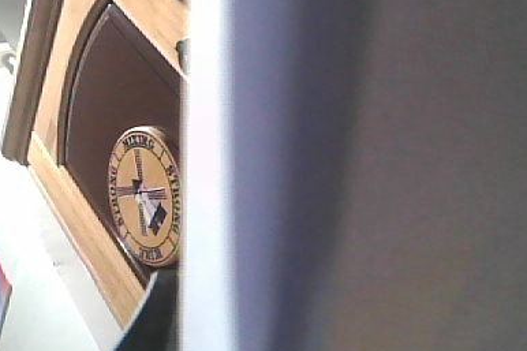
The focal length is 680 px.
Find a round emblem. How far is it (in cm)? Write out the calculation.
Location: (144, 171)
Edges: (144, 127), (144, 264)
Apparent size = 264 − 127 = 137 px
True size ≈ 15.5 cm
Depth = focal length × true size / apparent size = 680 × 15.5 / 137 = 76.9 cm
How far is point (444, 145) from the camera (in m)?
0.304
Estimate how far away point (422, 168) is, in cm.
30.3
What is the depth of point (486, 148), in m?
0.310
